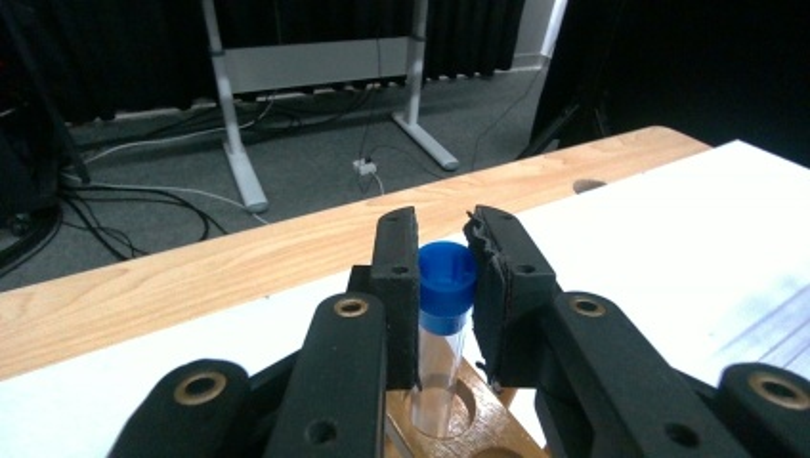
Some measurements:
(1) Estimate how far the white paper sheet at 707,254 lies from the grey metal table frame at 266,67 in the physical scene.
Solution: 1.473 m
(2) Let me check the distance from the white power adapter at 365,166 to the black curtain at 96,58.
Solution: 1.119 m
